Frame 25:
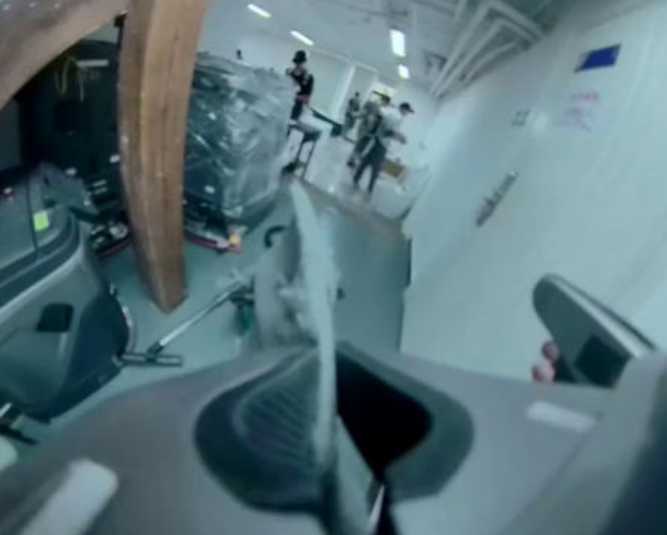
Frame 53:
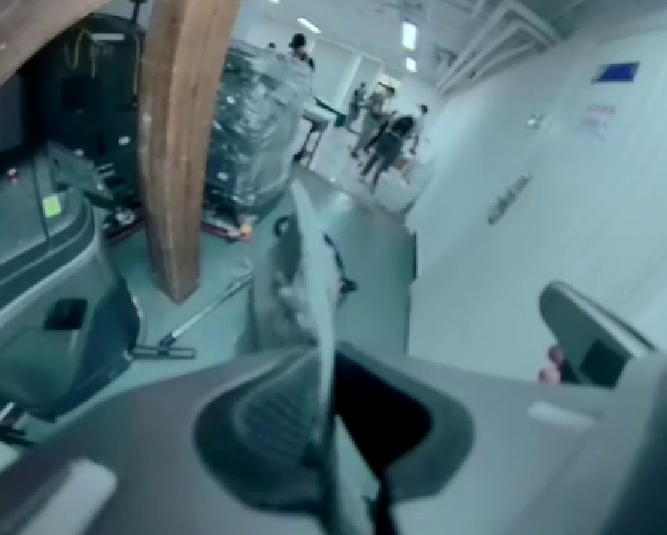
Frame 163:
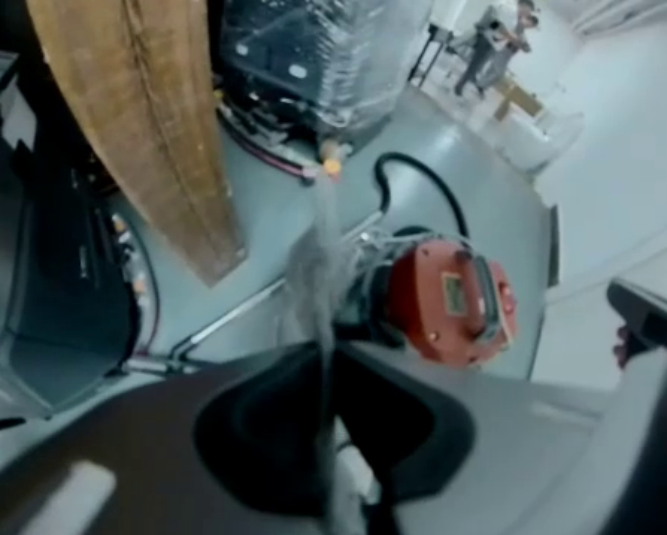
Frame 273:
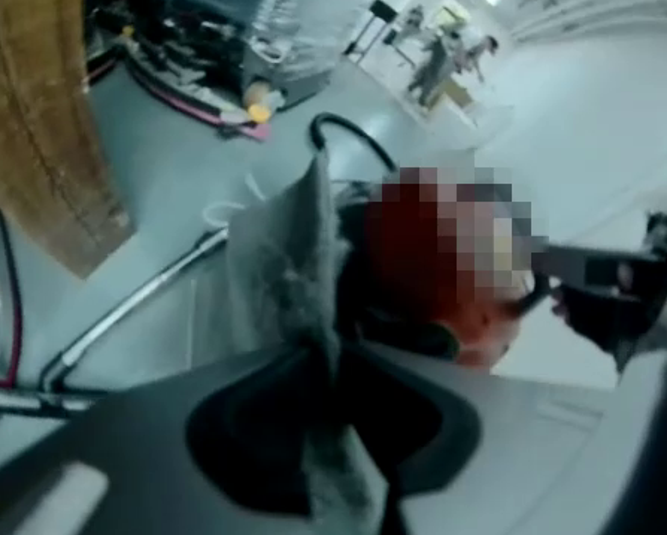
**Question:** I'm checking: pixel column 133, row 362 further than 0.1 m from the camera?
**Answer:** yes

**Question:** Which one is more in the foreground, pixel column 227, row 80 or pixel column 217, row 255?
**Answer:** pixel column 217, row 255

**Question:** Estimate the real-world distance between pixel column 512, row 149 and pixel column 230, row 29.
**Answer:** about 2.246 m

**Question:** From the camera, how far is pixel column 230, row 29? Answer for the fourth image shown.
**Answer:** about 0.337 m

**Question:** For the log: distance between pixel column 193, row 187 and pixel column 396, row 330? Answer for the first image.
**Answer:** about 1.538 m

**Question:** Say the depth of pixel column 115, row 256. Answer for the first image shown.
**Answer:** about 0.968 m

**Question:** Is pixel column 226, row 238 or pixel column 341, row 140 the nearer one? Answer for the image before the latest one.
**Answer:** pixel column 226, row 238

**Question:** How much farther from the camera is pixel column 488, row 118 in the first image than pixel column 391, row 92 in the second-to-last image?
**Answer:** 0.771 m

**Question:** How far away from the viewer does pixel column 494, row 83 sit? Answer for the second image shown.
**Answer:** about 1.908 m

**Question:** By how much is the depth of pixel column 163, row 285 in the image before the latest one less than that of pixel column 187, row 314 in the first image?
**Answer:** 0.409 m

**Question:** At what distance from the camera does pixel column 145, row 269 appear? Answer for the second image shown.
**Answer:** about 0.937 m

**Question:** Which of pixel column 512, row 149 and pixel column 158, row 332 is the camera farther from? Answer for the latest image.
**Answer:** pixel column 512, row 149

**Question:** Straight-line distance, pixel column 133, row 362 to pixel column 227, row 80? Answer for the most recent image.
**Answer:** about 0.830 m

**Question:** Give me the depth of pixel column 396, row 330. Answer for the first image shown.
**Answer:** about 1.464 m

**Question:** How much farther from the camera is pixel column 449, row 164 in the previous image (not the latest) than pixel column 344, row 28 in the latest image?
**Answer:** 0.654 m

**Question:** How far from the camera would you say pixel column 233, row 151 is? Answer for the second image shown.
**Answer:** about 0.973 m

